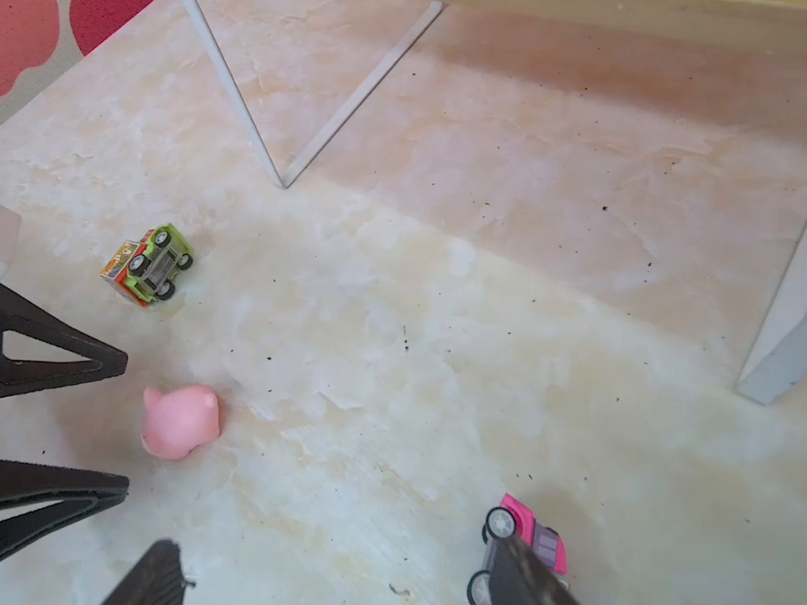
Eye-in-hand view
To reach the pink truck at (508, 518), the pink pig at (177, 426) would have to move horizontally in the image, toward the right.
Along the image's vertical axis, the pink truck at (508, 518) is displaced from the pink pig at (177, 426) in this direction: down.
